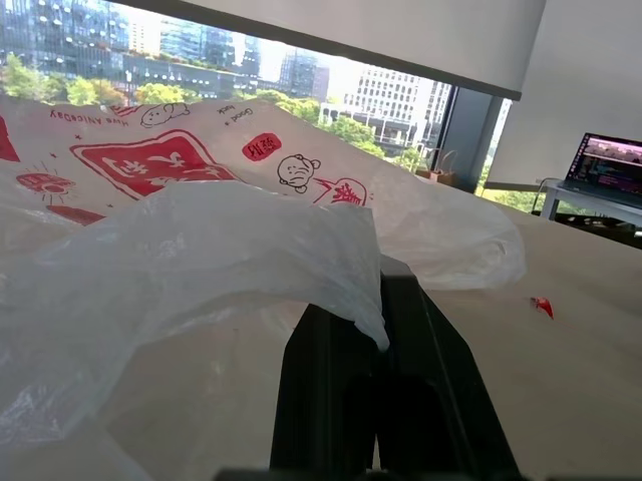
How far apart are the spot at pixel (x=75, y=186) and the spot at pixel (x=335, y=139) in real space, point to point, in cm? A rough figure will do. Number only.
18
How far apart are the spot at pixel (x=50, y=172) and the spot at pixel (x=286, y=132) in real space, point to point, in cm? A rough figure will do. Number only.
16
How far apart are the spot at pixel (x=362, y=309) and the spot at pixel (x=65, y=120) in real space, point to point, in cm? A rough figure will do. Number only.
24
